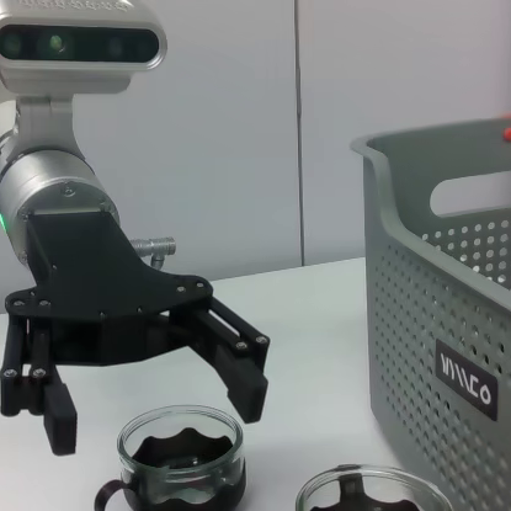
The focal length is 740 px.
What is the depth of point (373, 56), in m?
0.754
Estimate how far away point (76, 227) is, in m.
0.374
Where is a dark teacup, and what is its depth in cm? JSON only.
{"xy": [182, 480], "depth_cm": 40.5}
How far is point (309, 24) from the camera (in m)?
0.733
